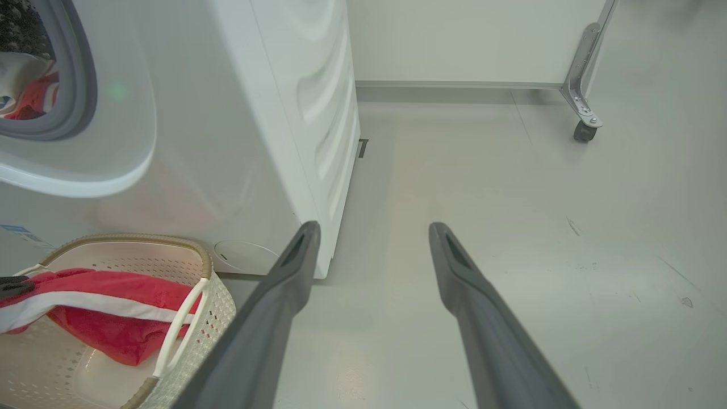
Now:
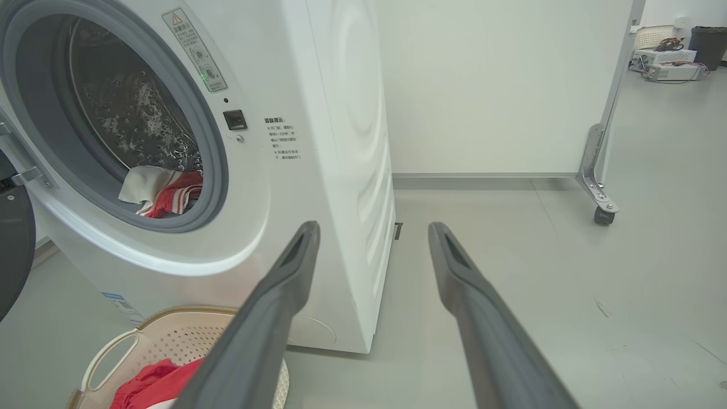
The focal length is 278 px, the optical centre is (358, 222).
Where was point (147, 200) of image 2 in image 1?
[8, 96]
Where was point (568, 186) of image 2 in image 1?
[550, 99]
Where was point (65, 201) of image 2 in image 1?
out of view
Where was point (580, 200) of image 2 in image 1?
[562, 114]
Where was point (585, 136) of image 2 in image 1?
[579, 36]
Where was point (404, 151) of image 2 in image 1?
[370, 47]
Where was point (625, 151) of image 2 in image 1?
[612, 63]
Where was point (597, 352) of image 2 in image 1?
[564, 271]
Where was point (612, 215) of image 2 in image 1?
[594, 130]
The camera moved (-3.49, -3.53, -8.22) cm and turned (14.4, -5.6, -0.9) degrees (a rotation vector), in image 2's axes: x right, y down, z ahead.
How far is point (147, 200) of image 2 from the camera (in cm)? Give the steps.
Same point in image 1: (8, 96)
Lens distortion: too large to triangulate
Depth ≈ 47.2 cm
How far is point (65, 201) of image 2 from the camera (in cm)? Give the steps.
Same point in image 1: out of view, so can't triangulate
Depth ≈ 46.4 cm
